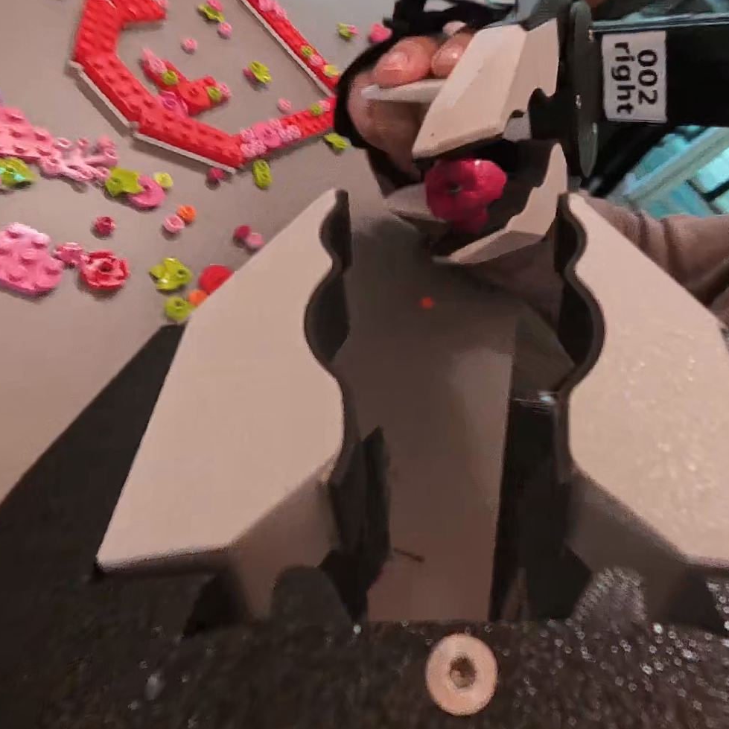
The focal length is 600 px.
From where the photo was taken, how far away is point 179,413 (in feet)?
0.28

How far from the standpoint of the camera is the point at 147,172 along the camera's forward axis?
0.905 feet

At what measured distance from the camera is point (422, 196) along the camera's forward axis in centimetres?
21.0

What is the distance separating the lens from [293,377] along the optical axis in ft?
0.29

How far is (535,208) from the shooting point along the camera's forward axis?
0.18m

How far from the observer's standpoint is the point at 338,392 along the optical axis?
8.4 centimetres

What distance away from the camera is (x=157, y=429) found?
0.272 ft

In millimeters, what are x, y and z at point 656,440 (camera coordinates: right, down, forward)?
(37, 9, 73)

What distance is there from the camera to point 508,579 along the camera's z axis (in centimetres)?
33.7

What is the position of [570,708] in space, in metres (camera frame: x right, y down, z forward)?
(0.017, 0.027, 0.052)

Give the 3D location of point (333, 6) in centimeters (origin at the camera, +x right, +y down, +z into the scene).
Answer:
(-2.6, -28.9, 44.6)

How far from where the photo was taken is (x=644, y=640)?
5.4 cm
